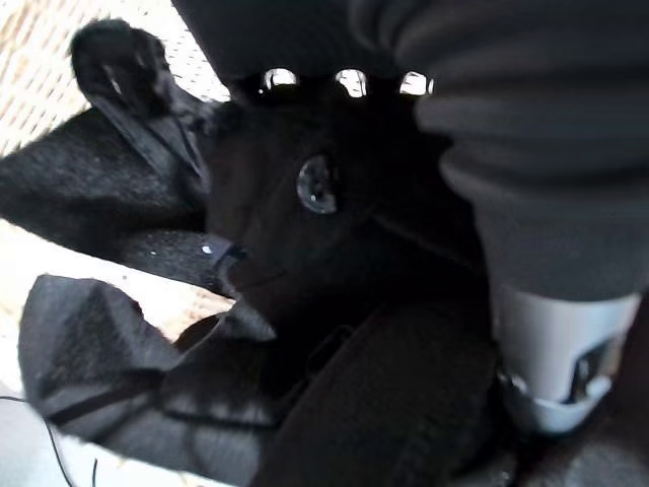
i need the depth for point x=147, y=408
Along the camera's viewing axis, point x=147, y=408 is 0.106 m out.

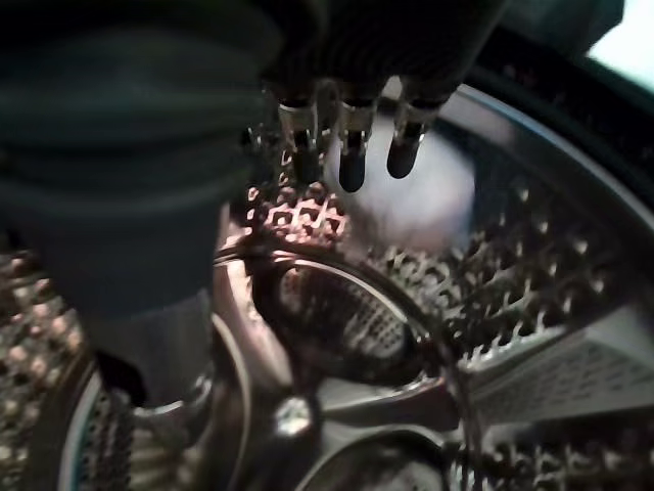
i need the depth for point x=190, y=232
Along the camera's viewing axis, point x=190, y=232 is 0.061 m out.

